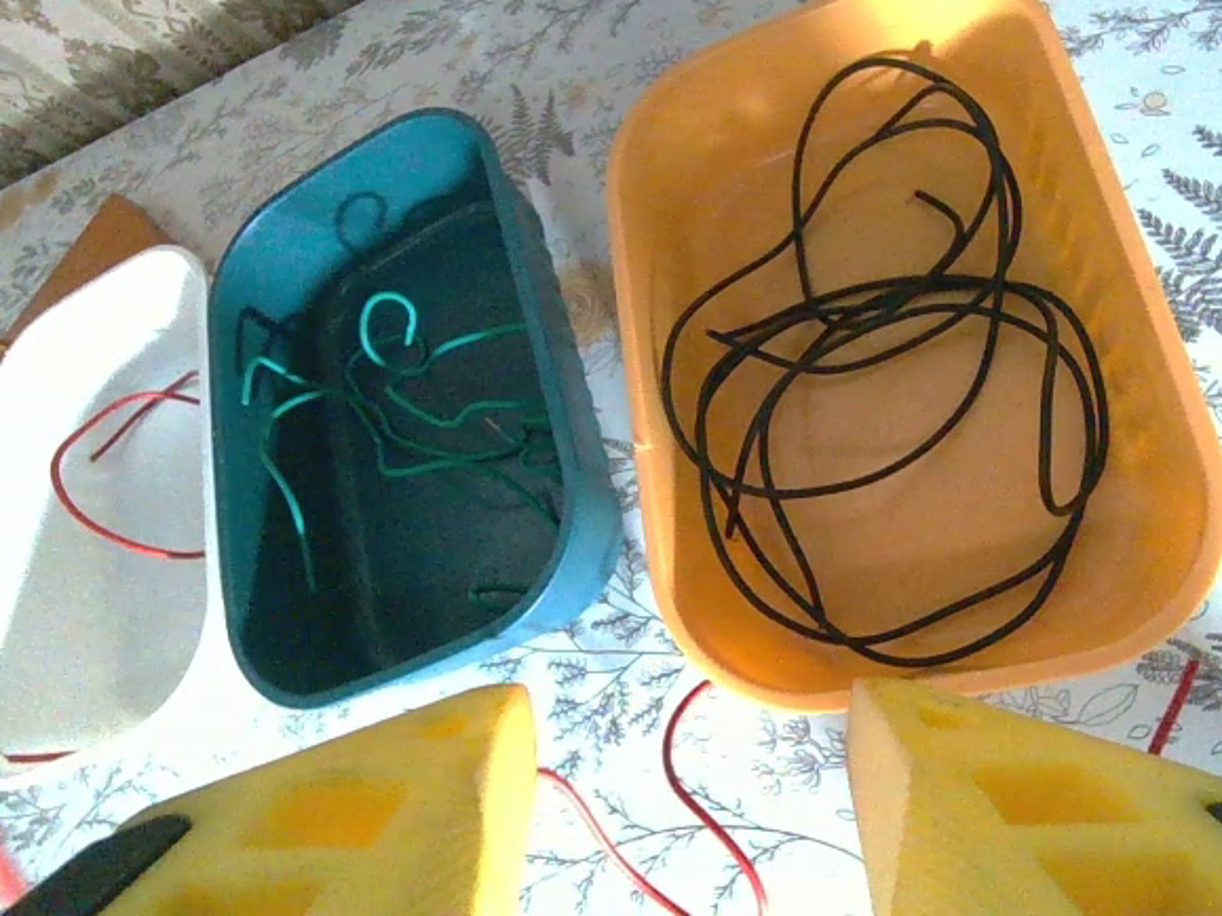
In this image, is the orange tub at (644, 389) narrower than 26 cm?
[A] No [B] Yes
B
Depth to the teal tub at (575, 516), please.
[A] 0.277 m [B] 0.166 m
A
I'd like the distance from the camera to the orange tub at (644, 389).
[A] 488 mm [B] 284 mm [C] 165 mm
B
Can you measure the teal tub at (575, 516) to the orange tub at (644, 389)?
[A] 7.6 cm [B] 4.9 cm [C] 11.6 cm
B
